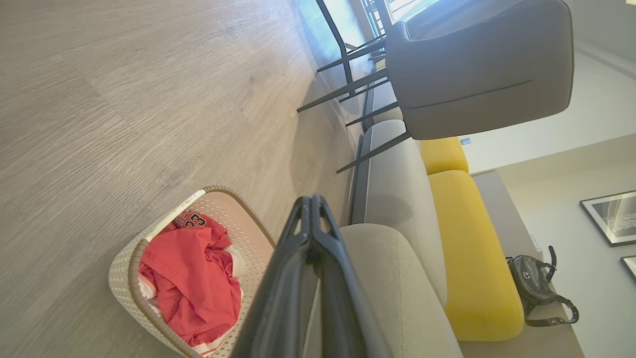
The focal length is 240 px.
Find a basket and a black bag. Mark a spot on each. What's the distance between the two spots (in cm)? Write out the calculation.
Basket: pixel (215, 200), depth ≈ 46.6 cm
Black bag: pixel (537, 295), depth ≈ 144.1 cm
Difference across the image ≈ 174.1 cm
Depth difference = 144.1 - 46.6 = 97.5 cm
Distance = sqrt(difference across the image^2 + depth difference^2) = sqrt(174.1^2 + 97.5^2) = 199.5 cm
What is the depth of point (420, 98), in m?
0.931
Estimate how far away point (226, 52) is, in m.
0.773
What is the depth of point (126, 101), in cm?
47.7
